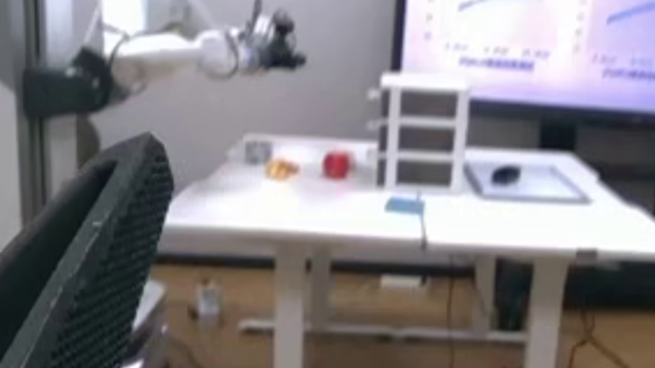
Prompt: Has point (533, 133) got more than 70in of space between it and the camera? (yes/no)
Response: Yes

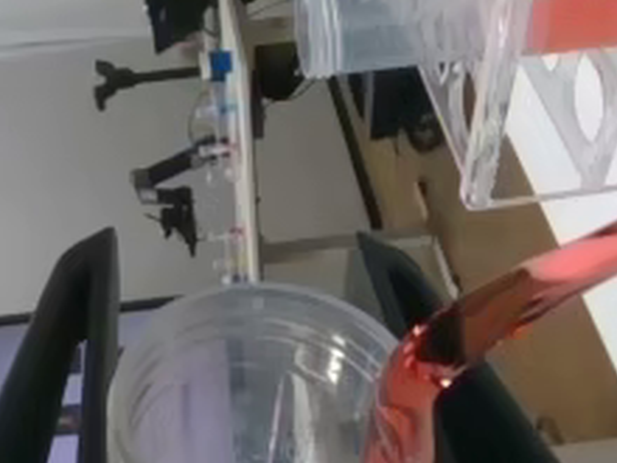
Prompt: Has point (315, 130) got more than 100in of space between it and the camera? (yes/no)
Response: Yes

